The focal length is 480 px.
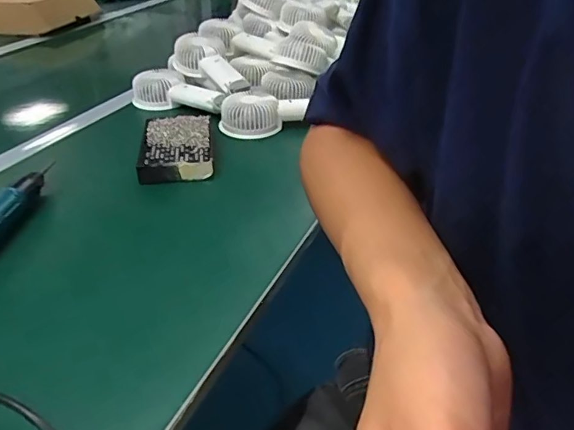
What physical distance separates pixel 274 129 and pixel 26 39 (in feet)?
2.348

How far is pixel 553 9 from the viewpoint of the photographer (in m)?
0.202

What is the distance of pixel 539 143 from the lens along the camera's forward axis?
220 mm

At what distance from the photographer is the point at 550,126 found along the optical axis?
0.213m

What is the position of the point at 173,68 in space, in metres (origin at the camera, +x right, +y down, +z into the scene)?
(-0.188, -0.243, 0.793)

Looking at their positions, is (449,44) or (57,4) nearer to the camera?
(449,44)

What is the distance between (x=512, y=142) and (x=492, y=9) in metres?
0.063

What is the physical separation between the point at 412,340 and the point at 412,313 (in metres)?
0.015

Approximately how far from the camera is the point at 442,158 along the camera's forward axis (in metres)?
0.278

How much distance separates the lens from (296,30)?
801 millimetres

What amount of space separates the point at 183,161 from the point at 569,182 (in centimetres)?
43.2

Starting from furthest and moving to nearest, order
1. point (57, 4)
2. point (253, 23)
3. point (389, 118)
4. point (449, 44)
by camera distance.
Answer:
point (57, 4) > point (253, 23) > point (389, 118) > point (449, 44)

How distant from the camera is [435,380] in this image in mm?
173

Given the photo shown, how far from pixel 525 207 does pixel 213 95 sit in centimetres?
54.6

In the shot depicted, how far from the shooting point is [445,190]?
0.929 feet

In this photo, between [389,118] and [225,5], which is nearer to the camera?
[389,118]

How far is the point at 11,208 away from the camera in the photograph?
18.92 inches

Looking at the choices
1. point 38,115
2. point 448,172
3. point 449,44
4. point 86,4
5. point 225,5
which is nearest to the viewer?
point 449,44

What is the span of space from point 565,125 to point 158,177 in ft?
1.450

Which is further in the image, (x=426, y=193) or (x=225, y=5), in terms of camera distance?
(x=225, y=5)

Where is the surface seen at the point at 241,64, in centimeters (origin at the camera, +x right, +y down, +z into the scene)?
(-7.6, -25.0, 79.9)

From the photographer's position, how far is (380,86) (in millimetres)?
301

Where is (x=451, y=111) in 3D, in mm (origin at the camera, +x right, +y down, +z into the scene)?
(88, -56, 260)
